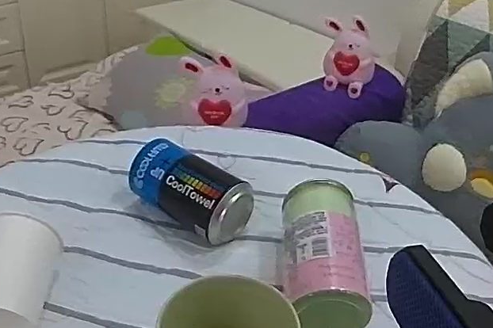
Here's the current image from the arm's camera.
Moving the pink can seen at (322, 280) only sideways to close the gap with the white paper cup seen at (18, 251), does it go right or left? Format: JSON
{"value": "left"}
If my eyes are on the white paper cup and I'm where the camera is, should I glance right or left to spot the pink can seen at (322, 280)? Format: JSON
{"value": "right"}
